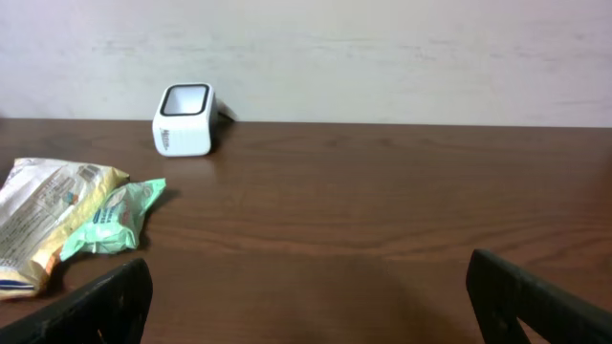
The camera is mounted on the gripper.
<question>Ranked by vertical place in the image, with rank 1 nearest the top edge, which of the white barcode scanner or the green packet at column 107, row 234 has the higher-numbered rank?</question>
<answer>the green packet</answer>
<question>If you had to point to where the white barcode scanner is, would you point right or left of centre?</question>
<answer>left</answer>
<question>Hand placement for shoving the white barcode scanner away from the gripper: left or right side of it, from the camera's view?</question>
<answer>right</answer>
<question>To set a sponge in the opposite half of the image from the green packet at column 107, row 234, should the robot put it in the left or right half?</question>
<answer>right</answer>
